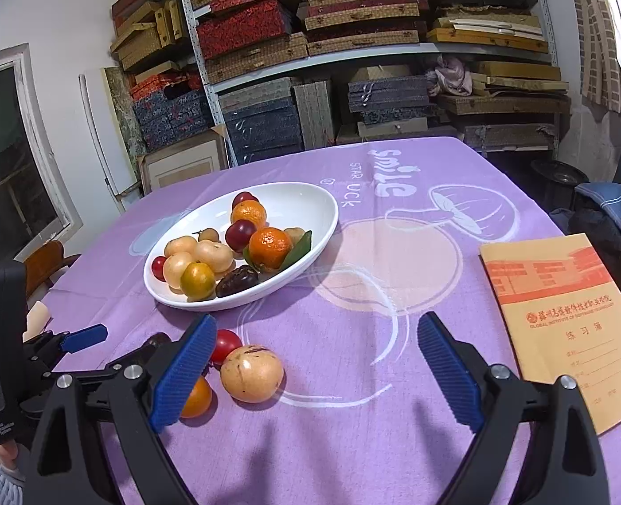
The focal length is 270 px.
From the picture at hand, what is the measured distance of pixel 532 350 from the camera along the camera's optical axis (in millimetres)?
144

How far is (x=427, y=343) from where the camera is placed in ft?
0.333

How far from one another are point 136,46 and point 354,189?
1.759m

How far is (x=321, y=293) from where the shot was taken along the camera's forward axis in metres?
0.260

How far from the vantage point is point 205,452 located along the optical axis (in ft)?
0.485

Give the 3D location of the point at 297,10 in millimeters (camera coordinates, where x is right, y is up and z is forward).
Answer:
(-82, 1336, 1064)

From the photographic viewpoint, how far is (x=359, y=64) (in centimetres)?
115.1

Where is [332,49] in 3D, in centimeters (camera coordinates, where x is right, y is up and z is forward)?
(9.9, 93.7, 100.7)

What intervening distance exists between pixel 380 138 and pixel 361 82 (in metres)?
0.297

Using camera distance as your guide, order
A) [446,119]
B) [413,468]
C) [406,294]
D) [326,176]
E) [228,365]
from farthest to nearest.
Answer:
[446,119], [326,176], [406,294], [228,365], [413,468]

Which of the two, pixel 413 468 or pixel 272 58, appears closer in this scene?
pixel 413 468

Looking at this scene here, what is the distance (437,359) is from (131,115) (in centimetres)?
198.3

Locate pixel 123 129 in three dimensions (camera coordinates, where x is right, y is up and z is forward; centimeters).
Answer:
(-119.7, 76.3, 129.6)

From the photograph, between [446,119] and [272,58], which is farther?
[446,119]

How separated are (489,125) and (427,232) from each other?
114.8 centimetres

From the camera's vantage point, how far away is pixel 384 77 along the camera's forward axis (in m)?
1.108

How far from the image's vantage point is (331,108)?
1.251 meters

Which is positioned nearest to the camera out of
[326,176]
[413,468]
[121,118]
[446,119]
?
[413,468]

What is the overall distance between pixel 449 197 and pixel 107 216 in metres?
1.684

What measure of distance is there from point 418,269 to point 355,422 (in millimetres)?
160

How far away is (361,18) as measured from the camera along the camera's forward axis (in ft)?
2.861

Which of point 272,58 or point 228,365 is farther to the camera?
point 272,58

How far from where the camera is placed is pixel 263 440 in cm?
15.3
